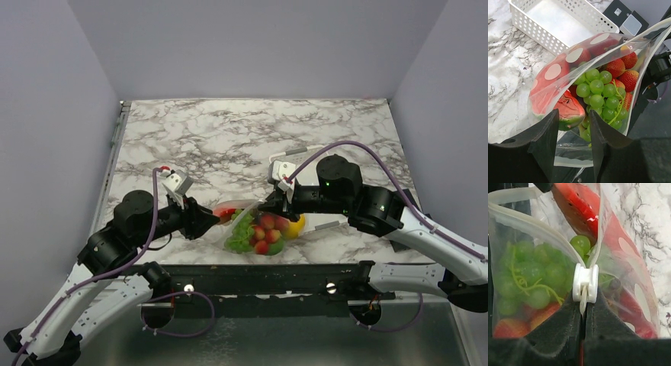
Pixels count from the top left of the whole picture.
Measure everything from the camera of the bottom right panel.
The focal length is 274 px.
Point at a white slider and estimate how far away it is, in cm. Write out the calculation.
Pixel: (585, 281)
Edge pixels: (572, 288), (597, 290)
Size in the image = √((597 - 572)² + (290 - 288)²) = 25 px
Real size ≈ 1.1 cm
Distance from the camera = focal length × real size / size in the image = 274 × 1.1 / 25 = 12.1 cm
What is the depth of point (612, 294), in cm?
17.2
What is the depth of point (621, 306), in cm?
17.5
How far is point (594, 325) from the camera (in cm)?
8.7
